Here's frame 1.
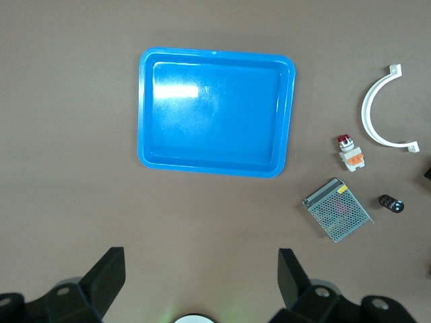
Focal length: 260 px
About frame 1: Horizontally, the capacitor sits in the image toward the right.
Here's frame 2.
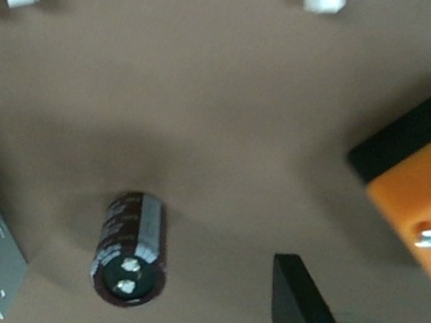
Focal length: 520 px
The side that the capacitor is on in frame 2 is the left.
